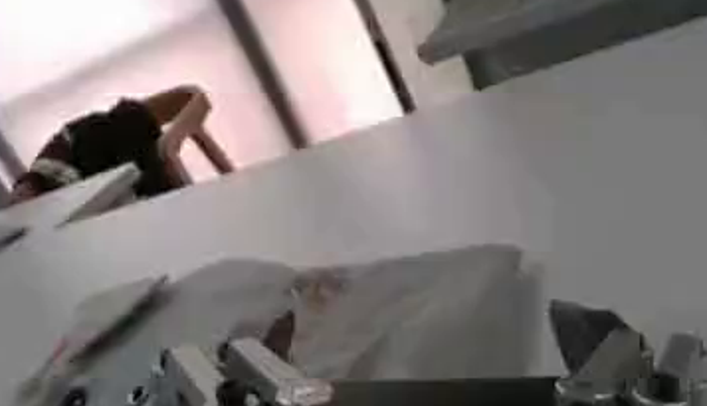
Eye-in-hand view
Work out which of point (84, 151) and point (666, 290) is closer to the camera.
Point (666, 290).
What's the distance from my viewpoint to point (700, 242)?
About 0.9 ft.
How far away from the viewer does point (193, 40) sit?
About 6.8 ft.
